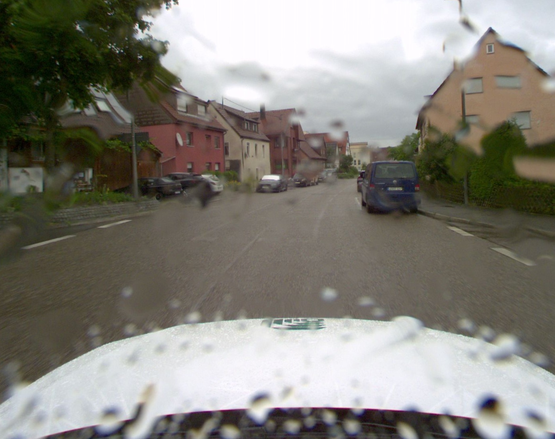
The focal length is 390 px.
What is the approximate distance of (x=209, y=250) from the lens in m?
8.00

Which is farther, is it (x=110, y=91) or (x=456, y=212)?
(x=110, y=91)

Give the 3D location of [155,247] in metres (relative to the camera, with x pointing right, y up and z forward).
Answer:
(-2.59, -0.55, 8.50)

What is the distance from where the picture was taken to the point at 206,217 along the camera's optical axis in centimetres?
1373

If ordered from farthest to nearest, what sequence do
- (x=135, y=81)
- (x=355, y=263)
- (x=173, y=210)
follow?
(x=173, y=210), (x=135, y=81), (x=355, y=263)

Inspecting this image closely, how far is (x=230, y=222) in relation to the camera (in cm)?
1223

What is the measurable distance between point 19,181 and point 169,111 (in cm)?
1326

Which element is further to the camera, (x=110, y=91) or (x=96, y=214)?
(x=110, y=91)

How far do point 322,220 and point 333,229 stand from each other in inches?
87.9

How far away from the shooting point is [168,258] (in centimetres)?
740

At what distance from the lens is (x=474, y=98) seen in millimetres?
25736

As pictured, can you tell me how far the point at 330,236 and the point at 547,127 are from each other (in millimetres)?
23238

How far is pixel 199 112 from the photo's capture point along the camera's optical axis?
109 ft

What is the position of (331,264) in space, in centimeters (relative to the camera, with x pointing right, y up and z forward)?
(90, -73, 670)

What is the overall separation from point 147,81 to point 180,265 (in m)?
10.2

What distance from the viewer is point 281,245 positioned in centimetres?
837

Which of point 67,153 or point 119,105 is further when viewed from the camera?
point 119,105

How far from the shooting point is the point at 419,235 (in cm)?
937

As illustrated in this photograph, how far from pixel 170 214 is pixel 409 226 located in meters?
8.49

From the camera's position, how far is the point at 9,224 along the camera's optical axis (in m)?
10.7

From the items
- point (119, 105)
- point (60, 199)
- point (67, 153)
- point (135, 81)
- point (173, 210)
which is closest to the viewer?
point (60, 199)

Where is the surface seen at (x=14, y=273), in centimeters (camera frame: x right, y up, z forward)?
(-420, -83, 648)

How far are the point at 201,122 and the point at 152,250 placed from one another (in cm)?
2644
